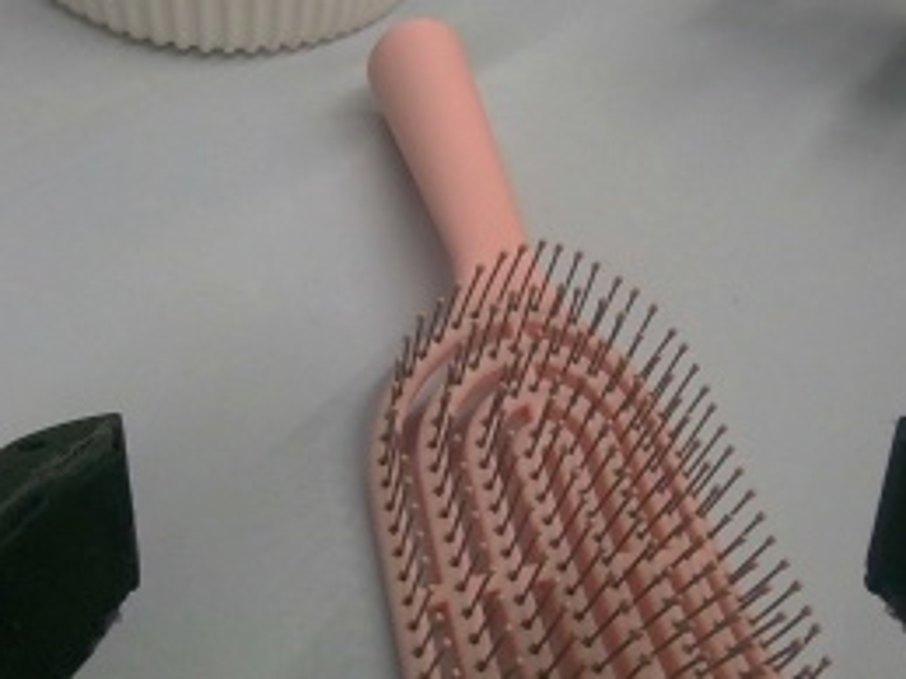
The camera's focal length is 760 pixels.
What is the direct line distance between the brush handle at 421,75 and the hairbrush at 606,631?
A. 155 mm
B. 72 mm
A

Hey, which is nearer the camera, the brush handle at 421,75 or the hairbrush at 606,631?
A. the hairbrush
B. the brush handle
A

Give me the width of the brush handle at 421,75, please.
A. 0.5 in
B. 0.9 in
B

